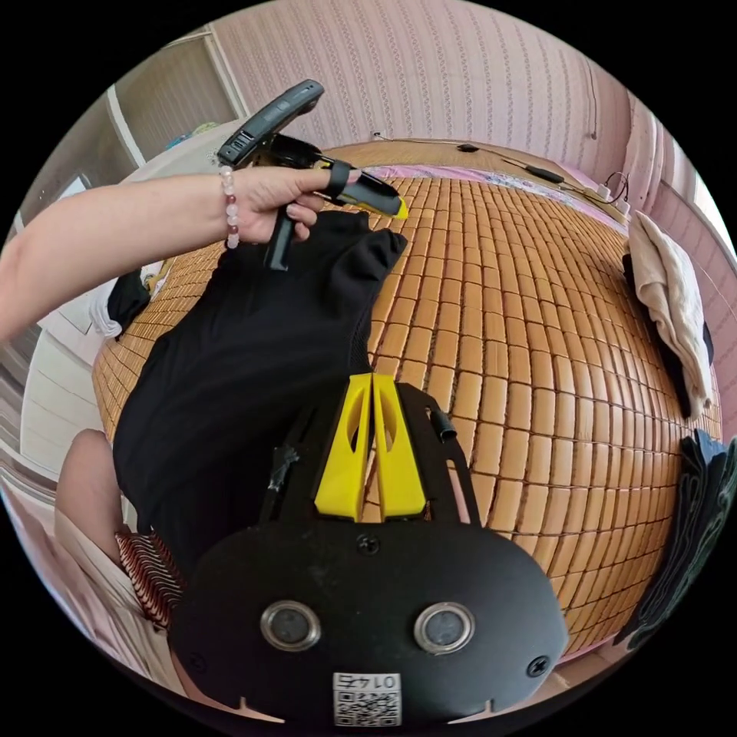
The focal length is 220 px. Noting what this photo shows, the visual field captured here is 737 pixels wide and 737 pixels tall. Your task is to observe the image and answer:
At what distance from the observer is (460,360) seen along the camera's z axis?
0.181 m

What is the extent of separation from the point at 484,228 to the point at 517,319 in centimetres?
19.6

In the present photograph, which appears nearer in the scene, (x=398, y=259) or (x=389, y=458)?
(x=389, y=458)

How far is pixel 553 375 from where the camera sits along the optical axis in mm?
158

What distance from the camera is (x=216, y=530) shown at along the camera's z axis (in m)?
0.136

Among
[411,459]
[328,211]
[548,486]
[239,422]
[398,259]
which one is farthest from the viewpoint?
[328,211]

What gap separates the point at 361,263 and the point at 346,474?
0.739ft

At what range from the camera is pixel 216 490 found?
153 mm

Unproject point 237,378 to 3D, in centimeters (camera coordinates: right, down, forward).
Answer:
(-13.2, 0.1, 19.1)

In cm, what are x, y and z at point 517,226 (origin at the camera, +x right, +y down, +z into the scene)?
(25.4, -25.8, 26.6)

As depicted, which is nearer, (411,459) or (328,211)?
(411,459)

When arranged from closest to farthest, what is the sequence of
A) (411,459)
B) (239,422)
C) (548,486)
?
(411,459) → (548,486) → (239,422)

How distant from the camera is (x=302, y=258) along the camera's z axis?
0.942ft

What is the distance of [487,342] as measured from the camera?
18.5 centimetres

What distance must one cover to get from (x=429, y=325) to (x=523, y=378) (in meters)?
0.101

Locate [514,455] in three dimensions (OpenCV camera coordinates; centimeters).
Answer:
(11.2, 6.1, 13.9)

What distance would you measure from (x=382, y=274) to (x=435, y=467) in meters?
0.222

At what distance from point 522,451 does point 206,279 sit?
58.6cm

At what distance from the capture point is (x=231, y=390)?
0.187 metres

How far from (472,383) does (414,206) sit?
1.175 feet

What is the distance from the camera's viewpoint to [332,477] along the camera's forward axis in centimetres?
6.6

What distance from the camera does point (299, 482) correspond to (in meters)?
0.064
